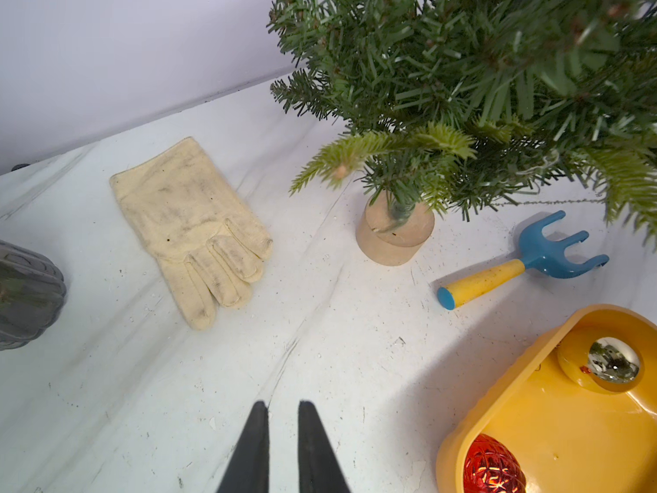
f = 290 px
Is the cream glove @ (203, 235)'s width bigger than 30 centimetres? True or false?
False
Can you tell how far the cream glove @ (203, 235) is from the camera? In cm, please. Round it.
Around 37 centimetres
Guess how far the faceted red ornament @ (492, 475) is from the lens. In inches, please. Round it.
Around 9 inches
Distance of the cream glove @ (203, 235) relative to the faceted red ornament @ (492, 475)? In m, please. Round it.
Around 0.36 metres
